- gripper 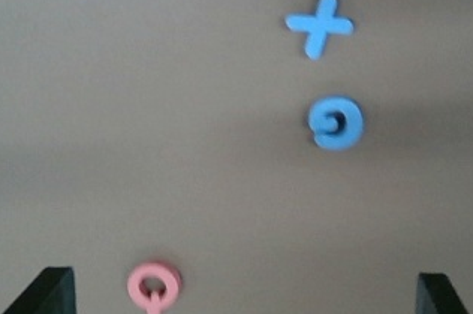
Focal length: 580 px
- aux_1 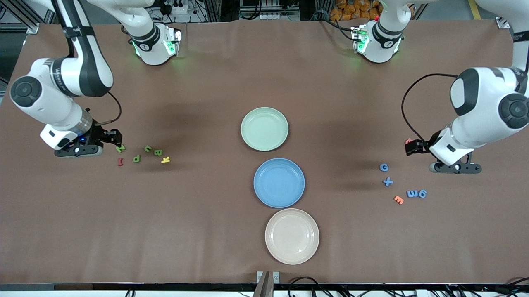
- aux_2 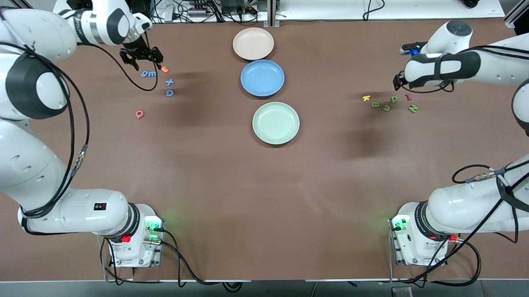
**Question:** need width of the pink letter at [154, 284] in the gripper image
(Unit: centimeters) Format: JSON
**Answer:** {"result_cm": 3.4}

